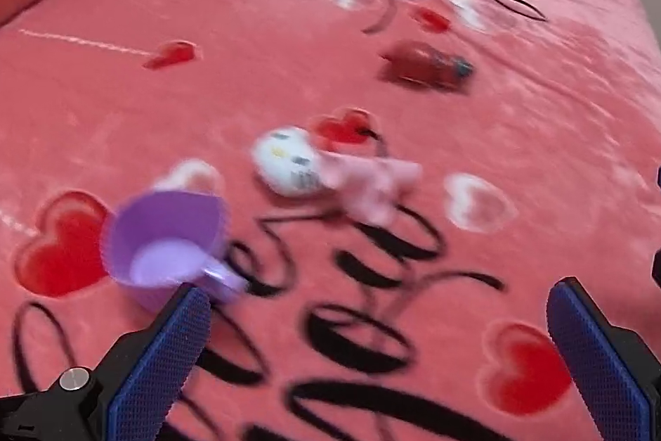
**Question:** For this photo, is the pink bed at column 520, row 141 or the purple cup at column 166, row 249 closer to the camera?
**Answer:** The purple cup

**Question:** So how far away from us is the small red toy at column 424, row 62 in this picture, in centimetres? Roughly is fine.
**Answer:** 37 cm

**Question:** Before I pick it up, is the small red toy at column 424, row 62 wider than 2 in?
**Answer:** No

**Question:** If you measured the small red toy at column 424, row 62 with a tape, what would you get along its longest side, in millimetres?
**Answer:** 84 mm

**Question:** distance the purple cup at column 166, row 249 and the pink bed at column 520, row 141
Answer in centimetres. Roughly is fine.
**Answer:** 28 cm

